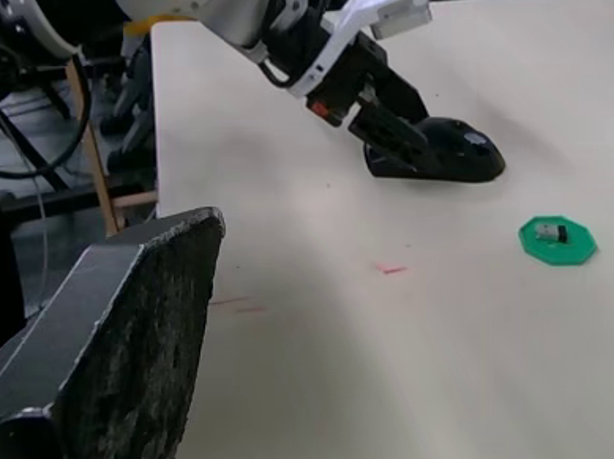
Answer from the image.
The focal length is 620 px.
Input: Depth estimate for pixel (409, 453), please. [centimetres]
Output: 26.9 cm.
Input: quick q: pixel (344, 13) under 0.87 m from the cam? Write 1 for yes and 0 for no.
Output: 1
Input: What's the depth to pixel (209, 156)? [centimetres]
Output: 48.9 cm.
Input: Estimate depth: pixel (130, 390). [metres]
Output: 0.071 m.
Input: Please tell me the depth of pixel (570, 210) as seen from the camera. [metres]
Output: 0.407 m.
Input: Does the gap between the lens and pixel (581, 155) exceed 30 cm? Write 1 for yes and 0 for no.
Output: 1
